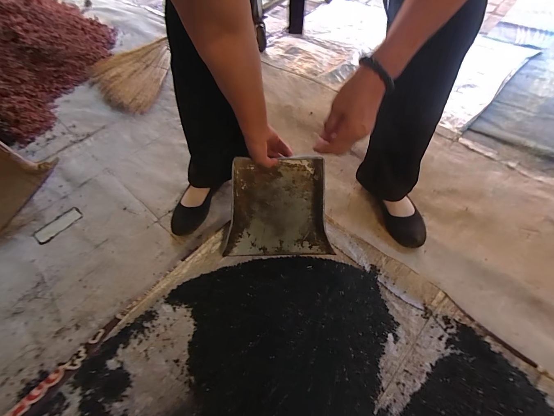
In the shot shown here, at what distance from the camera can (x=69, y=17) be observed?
122.7 centimetres

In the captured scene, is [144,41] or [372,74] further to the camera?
[144,41]

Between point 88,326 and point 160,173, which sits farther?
point 160,173

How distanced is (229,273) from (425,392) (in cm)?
44.5

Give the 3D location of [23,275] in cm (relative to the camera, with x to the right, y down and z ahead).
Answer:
(-61.0, 16.1, 64.3)

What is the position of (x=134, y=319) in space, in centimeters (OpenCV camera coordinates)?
(-31.2, 24.3, 58.4)

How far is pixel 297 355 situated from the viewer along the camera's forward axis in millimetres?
502

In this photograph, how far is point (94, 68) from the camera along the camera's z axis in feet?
3.77

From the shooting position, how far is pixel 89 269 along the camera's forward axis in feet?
2.15

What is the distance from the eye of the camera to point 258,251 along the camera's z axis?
0.66m

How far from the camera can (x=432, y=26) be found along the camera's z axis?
32.2 centimetres

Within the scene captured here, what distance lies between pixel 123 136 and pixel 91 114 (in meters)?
0.20

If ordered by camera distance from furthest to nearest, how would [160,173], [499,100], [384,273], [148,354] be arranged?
1. [499,100]
2. [160,173]
3. [384,273]
4. [148,354]

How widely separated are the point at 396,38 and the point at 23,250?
0.92 m

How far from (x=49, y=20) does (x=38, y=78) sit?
0.955 feet

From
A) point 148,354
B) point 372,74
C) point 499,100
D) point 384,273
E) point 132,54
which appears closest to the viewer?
point 372,74

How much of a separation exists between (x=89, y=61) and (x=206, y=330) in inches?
49.85

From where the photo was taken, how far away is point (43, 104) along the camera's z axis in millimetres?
1005

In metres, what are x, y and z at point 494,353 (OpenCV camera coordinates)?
(0.413, 0.277, 0.508)

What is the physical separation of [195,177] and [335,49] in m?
0.91

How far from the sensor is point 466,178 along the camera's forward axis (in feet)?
2.44

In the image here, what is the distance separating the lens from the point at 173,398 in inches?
19.60

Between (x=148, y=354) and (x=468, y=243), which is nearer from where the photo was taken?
(x=148, y=354)
